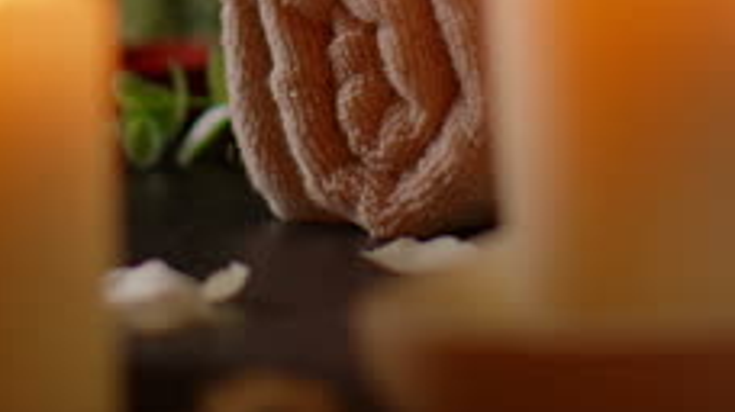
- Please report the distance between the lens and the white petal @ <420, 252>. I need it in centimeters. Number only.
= 95.9
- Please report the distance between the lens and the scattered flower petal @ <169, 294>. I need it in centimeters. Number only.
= 70.4
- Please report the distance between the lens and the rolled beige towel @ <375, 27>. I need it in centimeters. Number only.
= 101.6
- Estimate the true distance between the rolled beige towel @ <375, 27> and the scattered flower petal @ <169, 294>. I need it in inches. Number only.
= 12.5
